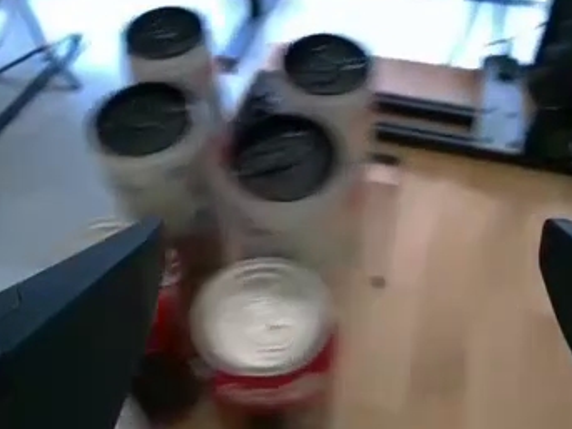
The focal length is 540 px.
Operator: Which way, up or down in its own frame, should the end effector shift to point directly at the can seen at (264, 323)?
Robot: In the tool frame, pointing straight at the can seen at (264, 323) requires the gripper to move down.
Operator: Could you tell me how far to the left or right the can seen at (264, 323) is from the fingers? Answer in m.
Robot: 0.024 m to the left to line up with the can seen at (264, 323).
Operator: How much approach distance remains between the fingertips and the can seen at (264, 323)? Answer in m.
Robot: 0.085 m more.
